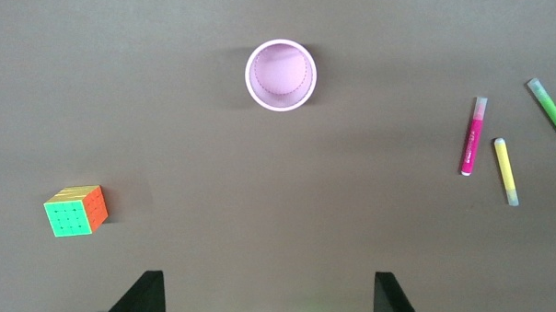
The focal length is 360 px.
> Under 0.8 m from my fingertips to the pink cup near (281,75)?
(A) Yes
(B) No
A
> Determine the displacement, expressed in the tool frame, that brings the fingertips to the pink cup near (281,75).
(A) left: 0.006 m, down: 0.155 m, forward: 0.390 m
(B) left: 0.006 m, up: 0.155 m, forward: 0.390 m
B
